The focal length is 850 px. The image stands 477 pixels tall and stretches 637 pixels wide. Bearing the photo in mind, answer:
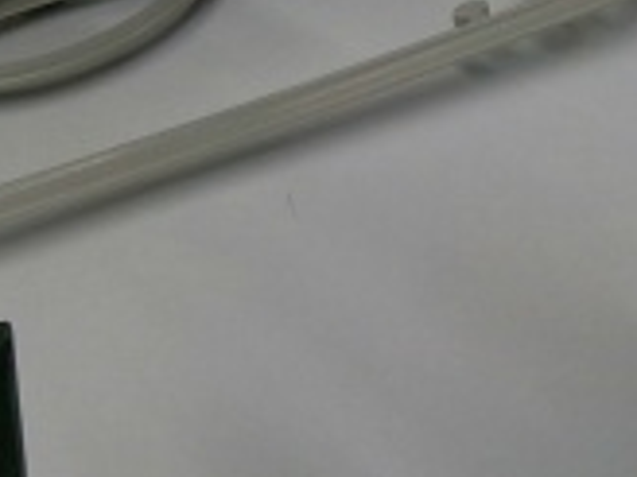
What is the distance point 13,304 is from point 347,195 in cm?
8.8

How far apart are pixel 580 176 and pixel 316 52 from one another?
9.0 centimetres

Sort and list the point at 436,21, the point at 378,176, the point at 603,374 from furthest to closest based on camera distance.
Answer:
the point at 436,21, the point at 378,176, the point at 603,374

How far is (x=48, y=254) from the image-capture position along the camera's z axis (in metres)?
0.220

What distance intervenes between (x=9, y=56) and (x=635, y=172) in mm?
196

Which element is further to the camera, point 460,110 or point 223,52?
point 223,52

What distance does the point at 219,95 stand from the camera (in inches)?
9.83

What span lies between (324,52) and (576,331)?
0.119 meters

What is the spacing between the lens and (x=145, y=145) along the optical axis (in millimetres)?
239

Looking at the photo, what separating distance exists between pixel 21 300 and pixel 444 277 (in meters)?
0.105

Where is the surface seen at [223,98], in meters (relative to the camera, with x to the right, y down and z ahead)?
(-0.027, -0.040, 0.248)

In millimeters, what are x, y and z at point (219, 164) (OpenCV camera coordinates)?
(-27, -20, 232)

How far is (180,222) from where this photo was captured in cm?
22.1

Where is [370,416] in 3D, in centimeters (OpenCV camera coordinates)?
(1.1, 3.8, 17.7)

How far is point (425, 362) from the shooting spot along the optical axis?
0.183 meters

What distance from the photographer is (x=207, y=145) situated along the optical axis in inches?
9.33

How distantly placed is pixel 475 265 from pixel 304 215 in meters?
0.046

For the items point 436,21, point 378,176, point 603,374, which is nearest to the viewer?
point 603,374

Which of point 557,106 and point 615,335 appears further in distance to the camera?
point 557,106

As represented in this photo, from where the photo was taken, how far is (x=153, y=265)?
212mm

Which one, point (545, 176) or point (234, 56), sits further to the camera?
point (234, 56)

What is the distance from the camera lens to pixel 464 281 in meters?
0.195

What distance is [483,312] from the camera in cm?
18.9
